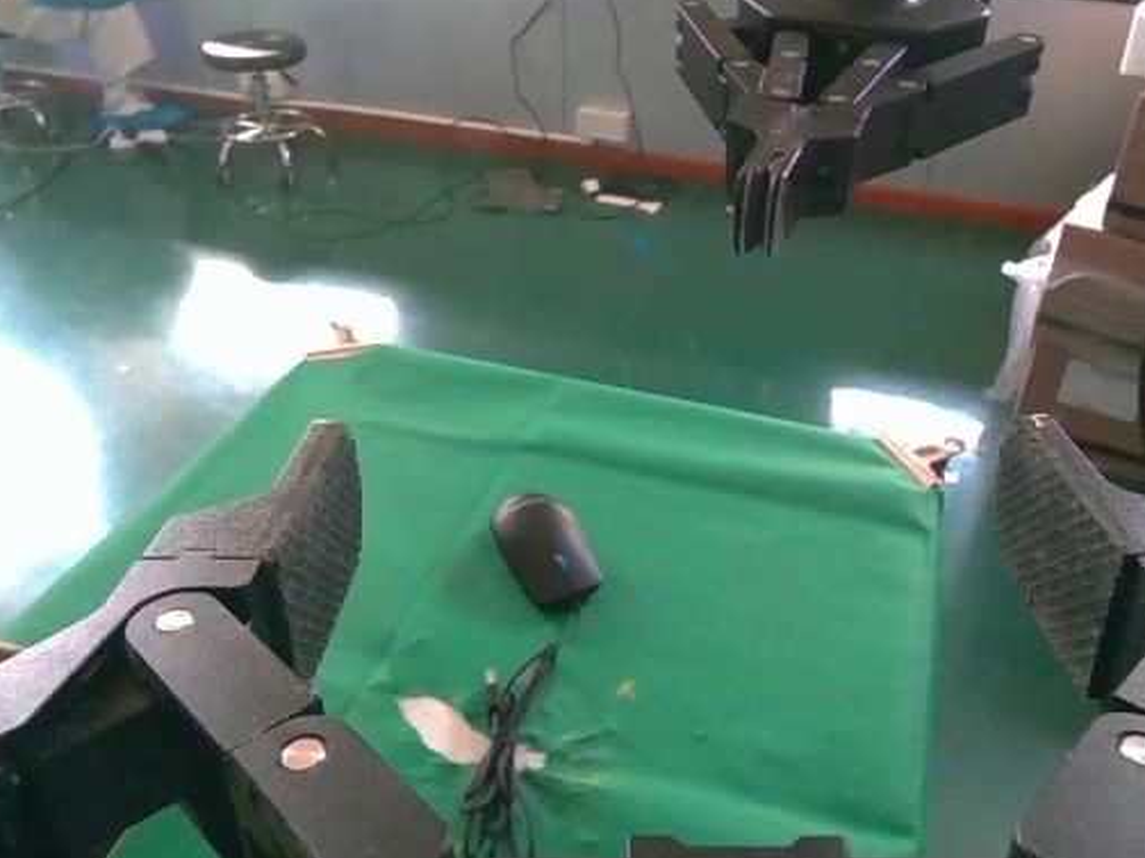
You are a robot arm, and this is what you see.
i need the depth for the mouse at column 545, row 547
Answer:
67 cm
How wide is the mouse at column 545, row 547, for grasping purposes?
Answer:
6 cm
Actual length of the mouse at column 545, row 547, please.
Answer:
9 cm
